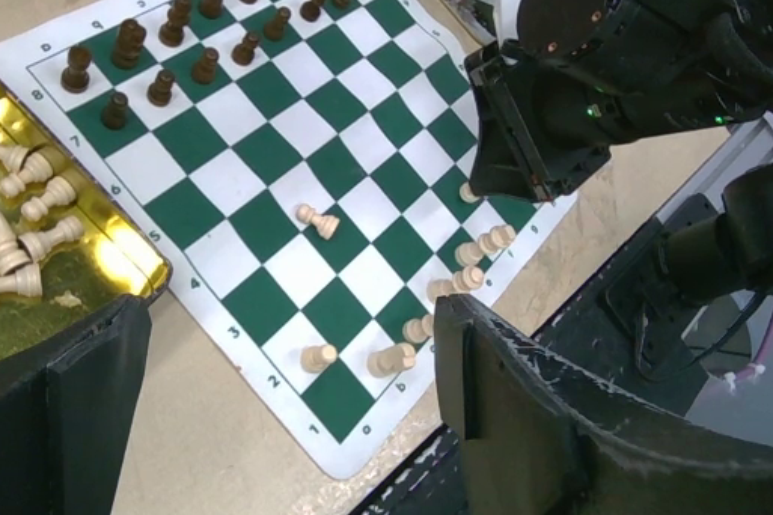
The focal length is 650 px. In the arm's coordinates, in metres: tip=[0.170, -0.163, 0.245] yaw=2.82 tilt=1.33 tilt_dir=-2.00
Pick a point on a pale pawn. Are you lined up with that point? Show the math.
Pale pawn: pixel (392, 359)
Going straight down, the gripper lands at: (136, 431)
Offset right in the image ≈ 0.141 m
Offset up in the image ≈ 0.047 m
Image right, in the arm's axes = (cos(yaw), sin(yaw)) = (cos(2.82), sin(2.82)) = (-0.949, 0.316)
Image up, in the arm's axes = (-sin(yaw), cos(yaw)) = (-0.316, -0.949)
Move = offset right × image right + offset up × image up = 0.141 × (-0.949, 0.316) + 0.047 × (-0.316, -0.949) = (-0.149, 0.000) m
Target = tip + move = (0.170, -0.163) + (-0.149, 0.000) = (0.021, -0.163) m
Distance to move = √((-0.149)² + 0.000²) = 0.149 m
Lined up (within 0.02 m)? 0.149 ≥ 0.02, so no
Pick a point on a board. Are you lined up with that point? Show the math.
Board: pixel (335, 125)
Going straight down, the gripper lands at: (136, 431)
Offset right in the image ≈ 0.112 m
Offset up in the image ≈ 0.218 m
Image right, in the arm's axes = (cos(yaw), sin(yaw)) = (cos(2.82), sin(2.82)) = (-0.949, 0.316)
Image up, in the arm's axes = (-sin(yaw), cos(yaw)) = (-0.316, -0.949)
Move = offset right × image right + offset up × image up = 0.112 × (-0.949, 0.316) + 0.218 × (-0.316, -0.949) = (-0.175, -0.171) m
Target = tip + move = (0.170, -0.163) + (-0.175, -0.171) = (-0.005, -0.334) m
Distance to move = √((-0.175)² + (-0.171)²) = 0.245 m
Lined up (within 0.02 m)? 0.245 ≥ 0.02, so no
